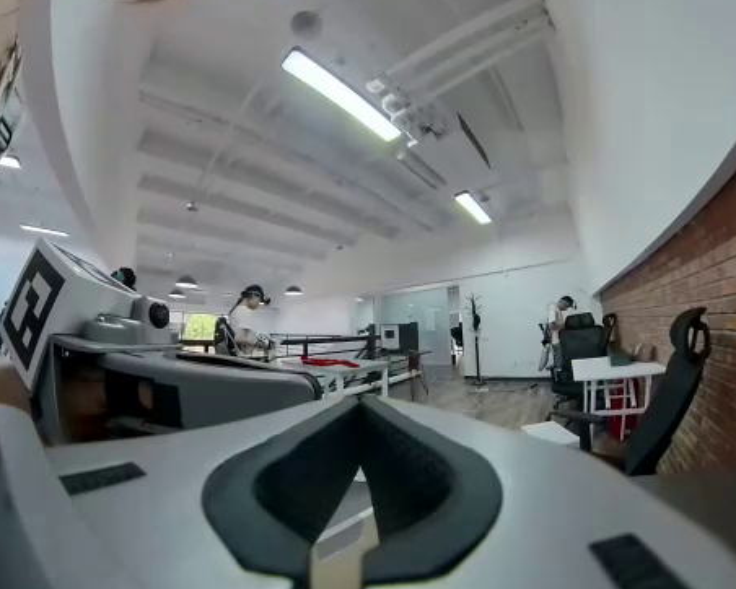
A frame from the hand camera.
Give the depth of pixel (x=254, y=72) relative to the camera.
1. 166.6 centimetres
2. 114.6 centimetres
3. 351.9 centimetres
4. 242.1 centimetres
1.
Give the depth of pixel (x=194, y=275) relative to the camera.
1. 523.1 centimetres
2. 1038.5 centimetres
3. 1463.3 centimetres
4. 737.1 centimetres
1.
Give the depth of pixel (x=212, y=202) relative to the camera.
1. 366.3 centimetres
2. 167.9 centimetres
1.
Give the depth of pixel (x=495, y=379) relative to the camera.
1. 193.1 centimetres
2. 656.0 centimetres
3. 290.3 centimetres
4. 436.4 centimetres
4.
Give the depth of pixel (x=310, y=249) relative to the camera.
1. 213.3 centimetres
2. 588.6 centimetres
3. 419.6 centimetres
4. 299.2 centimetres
2.
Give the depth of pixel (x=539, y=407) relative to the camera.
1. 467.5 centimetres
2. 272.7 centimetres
2.
